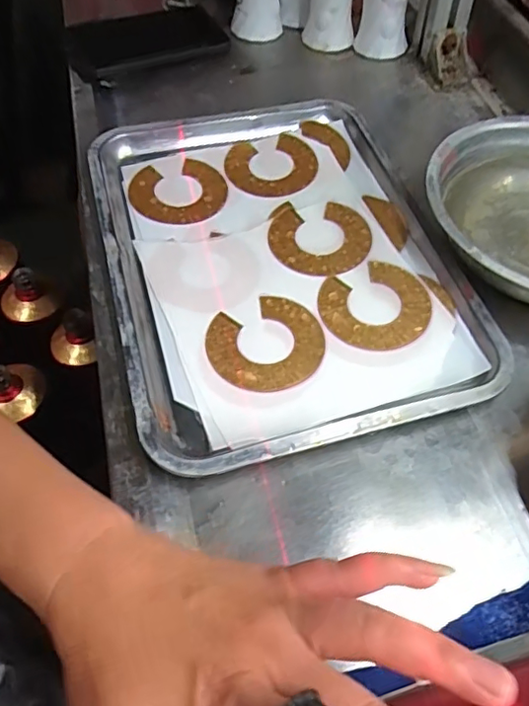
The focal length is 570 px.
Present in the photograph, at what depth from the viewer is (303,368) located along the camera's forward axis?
15.81 inches

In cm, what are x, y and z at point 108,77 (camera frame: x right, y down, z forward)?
(-16.2, -28.6, 60.0)

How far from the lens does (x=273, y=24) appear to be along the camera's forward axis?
0.674m

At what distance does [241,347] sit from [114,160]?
0.231m

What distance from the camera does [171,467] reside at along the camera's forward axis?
0.342 metres

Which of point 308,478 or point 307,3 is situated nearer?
point 308,478

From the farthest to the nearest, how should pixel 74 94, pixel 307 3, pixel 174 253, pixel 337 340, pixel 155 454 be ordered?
pixel 307 3
pixel 74 94
pixel 174 253
pixel 337 340
pixel 155 454

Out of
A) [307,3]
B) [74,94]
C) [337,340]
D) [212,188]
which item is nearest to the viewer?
[337,340]

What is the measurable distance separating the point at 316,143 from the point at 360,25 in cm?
21.0

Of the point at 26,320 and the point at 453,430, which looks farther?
the point at 26,320

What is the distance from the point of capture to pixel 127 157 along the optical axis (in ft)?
1.713

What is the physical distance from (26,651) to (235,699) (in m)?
0.150

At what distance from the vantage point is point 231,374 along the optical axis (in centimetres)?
39.7

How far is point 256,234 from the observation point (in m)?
0.479

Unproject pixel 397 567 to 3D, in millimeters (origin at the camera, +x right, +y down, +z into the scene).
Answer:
(53, 85, 226)

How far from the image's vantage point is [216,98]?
0.642m

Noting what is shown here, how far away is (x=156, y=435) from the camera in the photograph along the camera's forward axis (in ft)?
1.175

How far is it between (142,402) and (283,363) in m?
0.101

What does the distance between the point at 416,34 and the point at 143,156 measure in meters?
0.352

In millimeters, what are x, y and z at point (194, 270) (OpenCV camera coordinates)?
(-54, -65, 453)

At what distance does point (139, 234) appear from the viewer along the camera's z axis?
473 mm

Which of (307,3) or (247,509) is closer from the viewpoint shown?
(247,509)

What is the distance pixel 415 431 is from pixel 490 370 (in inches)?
2.75
